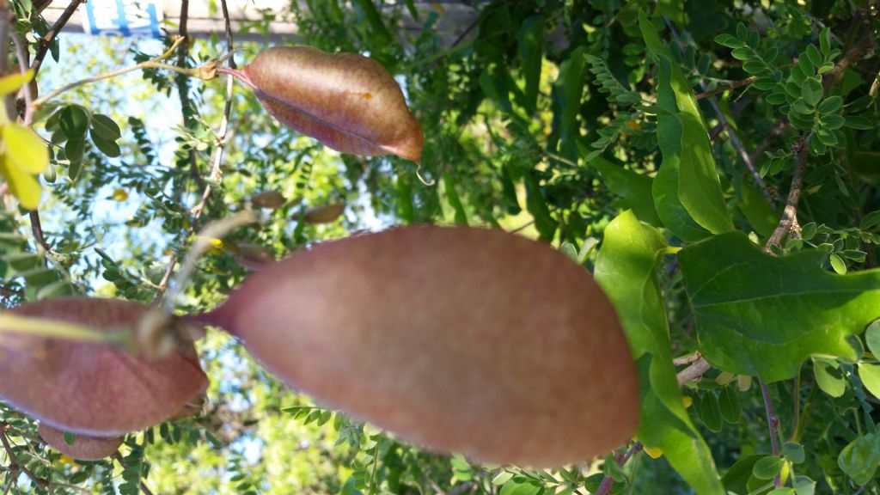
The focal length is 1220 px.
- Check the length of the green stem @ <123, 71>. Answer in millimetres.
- 39 mm
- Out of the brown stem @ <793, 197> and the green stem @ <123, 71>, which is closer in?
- The green stem
